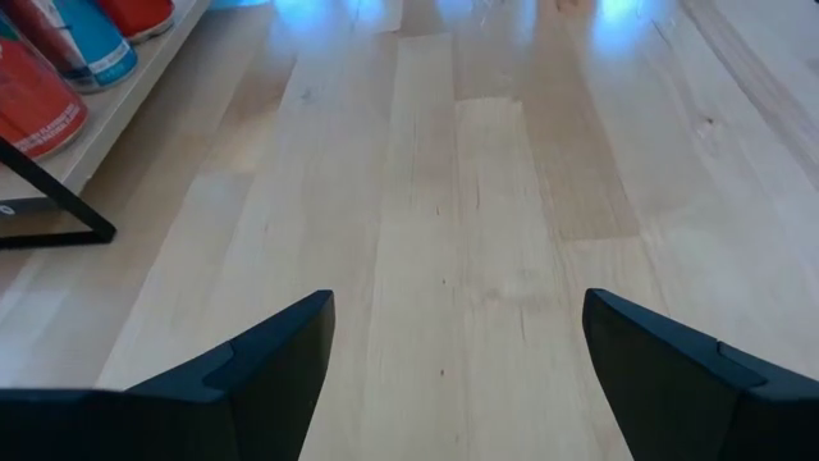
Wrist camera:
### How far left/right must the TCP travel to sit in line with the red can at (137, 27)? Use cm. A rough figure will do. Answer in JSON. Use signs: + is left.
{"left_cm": 22}

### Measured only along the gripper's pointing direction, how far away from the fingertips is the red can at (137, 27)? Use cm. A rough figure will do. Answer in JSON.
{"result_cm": 25}

